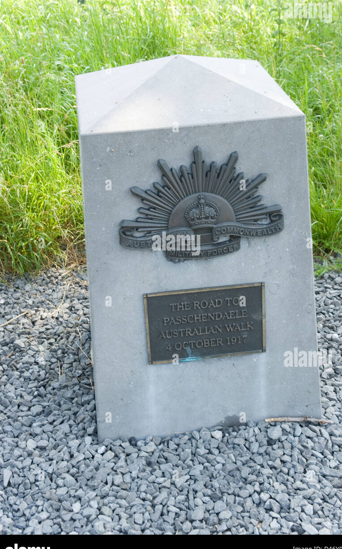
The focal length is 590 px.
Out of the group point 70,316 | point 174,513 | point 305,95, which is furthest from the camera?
point 305,95

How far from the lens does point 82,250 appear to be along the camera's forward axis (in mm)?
4273

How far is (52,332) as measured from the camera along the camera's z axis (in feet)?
11.9

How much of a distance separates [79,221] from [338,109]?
226cm

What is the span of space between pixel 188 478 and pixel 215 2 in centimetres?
510

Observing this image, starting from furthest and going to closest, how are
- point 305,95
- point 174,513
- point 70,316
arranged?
point 305,95, point 70,316, point 174,513

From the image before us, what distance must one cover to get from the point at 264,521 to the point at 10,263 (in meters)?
2.56

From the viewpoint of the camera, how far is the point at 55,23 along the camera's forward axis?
550cm

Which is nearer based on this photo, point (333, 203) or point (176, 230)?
point (176, 230)

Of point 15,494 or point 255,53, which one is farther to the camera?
point 255,53

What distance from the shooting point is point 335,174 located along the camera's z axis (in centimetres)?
424

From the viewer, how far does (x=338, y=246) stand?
4.21 m

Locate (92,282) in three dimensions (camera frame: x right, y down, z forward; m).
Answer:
(-0.34, 0.03, 2.57)

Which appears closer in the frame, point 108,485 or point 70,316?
point 108,485

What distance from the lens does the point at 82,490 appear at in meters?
2.54

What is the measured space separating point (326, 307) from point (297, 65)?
258 cm

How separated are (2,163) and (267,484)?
2.82 metres

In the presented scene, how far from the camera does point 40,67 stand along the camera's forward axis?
15.8 ft

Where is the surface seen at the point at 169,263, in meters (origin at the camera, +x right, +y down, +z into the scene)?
(-0.01, -0.05, 2.58)

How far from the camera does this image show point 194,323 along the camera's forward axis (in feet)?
8.87

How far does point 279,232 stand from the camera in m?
2.59

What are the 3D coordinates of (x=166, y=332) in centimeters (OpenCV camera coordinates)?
(-2, 26, 269)

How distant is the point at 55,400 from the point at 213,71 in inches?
71.4
